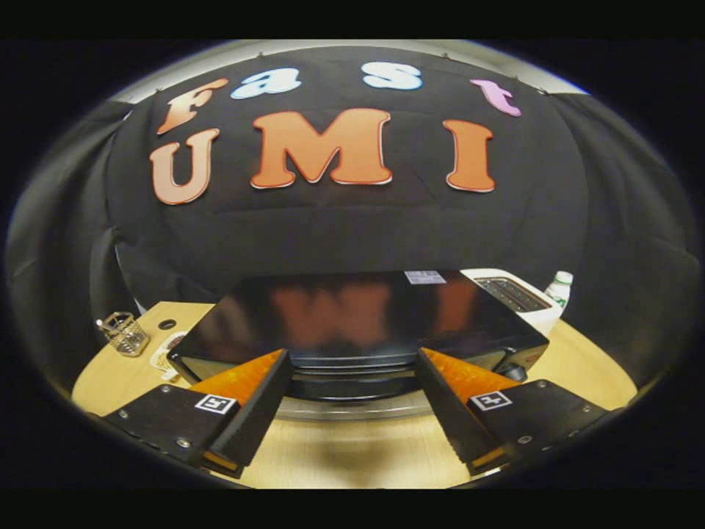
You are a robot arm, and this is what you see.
> For this photo, is the spot at (428, 245) or the table near (354, 448) closer to the camera? Answer in a sentence.
For the spot at (428, 245) versus the table near (354, 448), closer to the camera is the table near (354, 448).
> How far into the scene is the spot at (258, 438), counting from the camera? Use millimeters. Answer in a sentence.
The distance between the lens and the spot at (258, 438) is 72 millimeters.
> Q: distance between the door handle near (354, 367) and the table near (354, 448)? Use millimeters. Answer in a sentence.
Taking depth into account, the door handle near (354, 367) and the table near (354, 448) are 189 millimeters apart.
> depth of the door handle near (354, 367)
Use millimeters. Answer in a sentence.
Measured from the camera, the door handle near (354, 367) is 159 millimeters away.
> The toaster oven near (358, 316) or the spot at (224, 222): which one is farther away from the camera? Answer in a sentence.
Looking at the toaster oven near (358, 316) and the spot at (224, 222), the one further back is the spot at (224, 222).
